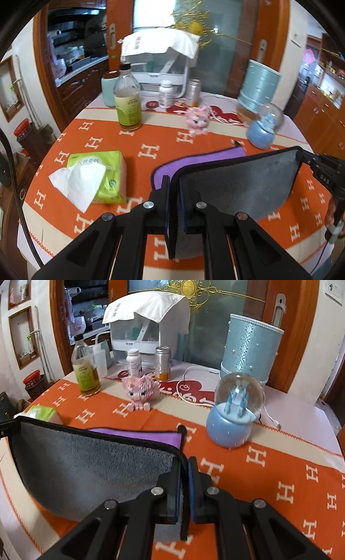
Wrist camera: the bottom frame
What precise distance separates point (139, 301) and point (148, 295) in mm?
37

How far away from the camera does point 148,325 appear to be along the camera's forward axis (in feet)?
1.449

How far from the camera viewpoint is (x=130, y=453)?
0.140 metres

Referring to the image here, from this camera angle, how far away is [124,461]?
0.455 ft

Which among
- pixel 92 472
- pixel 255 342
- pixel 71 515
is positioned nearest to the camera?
pixel 92 472

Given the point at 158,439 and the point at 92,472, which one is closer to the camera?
the point at 92,472

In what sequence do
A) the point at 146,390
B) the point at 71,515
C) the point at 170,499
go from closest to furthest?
the point at 170,499 < the point at 71,515 < the point at 146,390

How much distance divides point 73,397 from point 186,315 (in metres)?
0.509

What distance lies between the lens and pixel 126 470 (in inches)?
5.44

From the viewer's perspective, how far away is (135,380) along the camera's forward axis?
356 millimetres

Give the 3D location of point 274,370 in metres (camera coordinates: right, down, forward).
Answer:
(0.395, -0.197, 0.477)

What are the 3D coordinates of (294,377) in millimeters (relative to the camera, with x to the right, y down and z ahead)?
(477, -173, 441)

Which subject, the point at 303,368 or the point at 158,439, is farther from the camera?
the point at 303,368

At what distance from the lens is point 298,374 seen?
0.426 m

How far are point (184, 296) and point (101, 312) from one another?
4.907 feet

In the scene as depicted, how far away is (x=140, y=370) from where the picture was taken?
50.1cm

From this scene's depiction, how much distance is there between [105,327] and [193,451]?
5.720 feet

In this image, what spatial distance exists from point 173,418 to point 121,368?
0.364 metres

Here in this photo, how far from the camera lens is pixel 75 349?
1.119 feet

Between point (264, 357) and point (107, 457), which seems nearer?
point (107, 457)

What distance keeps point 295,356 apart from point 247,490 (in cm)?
51.3

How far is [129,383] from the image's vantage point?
35.5 cm

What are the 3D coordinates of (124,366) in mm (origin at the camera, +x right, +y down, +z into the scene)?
(-203, -226, 594)
